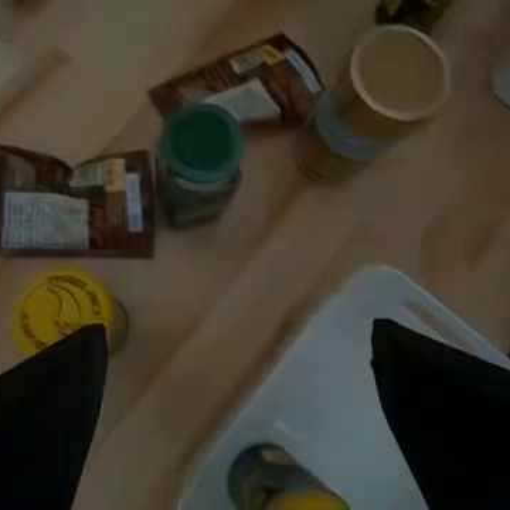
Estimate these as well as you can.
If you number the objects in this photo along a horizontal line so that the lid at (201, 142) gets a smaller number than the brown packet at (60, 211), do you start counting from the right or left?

right

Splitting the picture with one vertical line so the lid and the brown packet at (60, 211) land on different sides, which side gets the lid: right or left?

right

